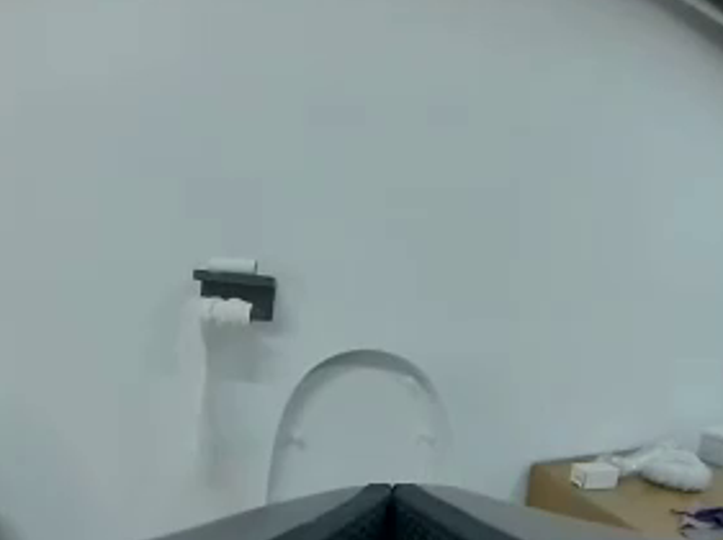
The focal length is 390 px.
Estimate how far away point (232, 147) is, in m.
0.85
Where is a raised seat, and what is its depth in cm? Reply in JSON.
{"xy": [356, 412], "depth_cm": 71.1}
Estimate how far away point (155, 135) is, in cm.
80.9
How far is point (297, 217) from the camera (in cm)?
88.7
